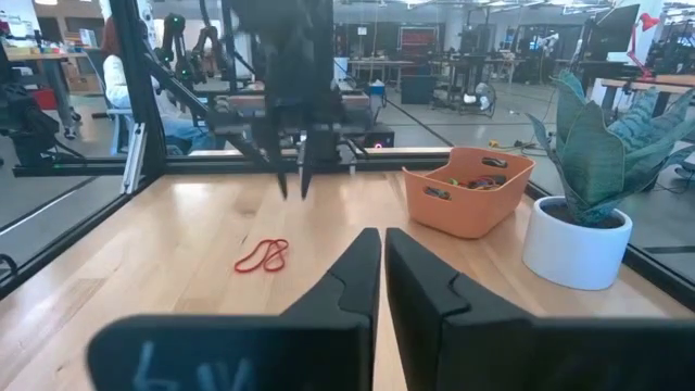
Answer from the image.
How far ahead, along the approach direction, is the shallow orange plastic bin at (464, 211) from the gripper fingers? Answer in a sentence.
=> Only counting the approach direction, the shallow orange plastic bin at (464, 211) is forward of the fingertip plane by 33.6 cm.
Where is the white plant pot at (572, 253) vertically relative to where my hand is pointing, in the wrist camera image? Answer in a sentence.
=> For the arm to point straight at the white plant pot at (572, 253), its up/down shift in the gripper's own frame is 13.2 cm down.
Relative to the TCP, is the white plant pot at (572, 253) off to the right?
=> yes
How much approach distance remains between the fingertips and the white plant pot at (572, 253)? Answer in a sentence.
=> The axial distance from the jaws to the white plant pot at (572, 253) is 22.8 cm.
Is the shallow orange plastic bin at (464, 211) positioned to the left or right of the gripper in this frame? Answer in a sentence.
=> In the photo, the shallow orange plastic bin at (464, 211) is found to the right of the gripper.
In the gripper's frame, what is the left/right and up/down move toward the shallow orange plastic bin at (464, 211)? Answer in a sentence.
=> To center the shallow orange plastic bin at (464, 211) on the tool axis, the gripper moves 14.7 cm right and 13.1 cm down.
